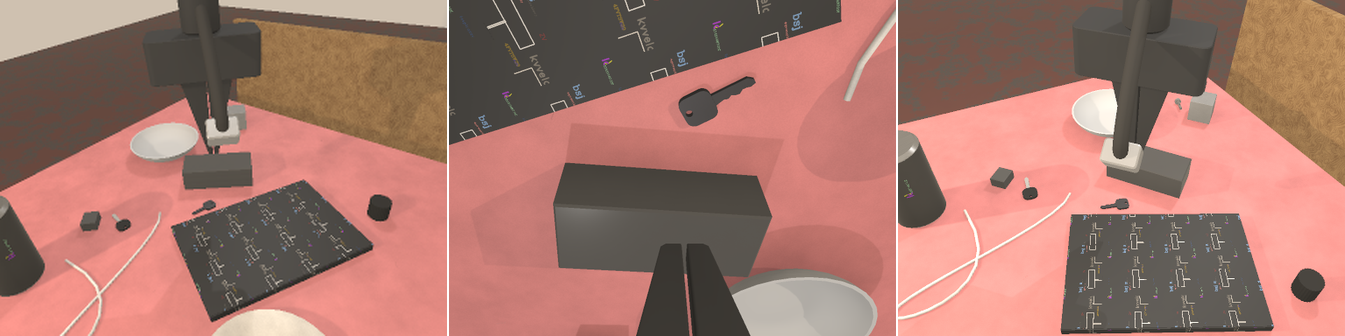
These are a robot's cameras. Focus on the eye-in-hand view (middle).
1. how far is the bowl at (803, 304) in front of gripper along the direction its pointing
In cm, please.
~9.7 centimetres.
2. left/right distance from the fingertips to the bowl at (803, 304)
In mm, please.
Right 115 millimetres.
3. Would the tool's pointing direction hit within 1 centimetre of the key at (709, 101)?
Nope.
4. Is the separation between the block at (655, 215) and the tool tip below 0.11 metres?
Yep.
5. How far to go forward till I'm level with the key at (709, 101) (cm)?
~10.1 centimetres.
